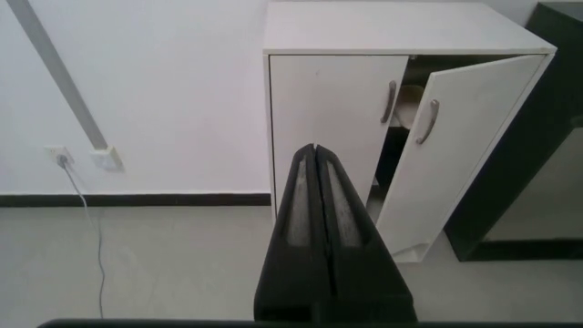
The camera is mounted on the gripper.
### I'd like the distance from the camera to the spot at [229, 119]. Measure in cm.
83cm

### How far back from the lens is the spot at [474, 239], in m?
0.86m

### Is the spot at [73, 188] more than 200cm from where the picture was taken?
no

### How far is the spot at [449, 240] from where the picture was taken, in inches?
39in

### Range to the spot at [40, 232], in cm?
101cm

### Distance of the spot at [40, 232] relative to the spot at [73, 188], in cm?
19cm

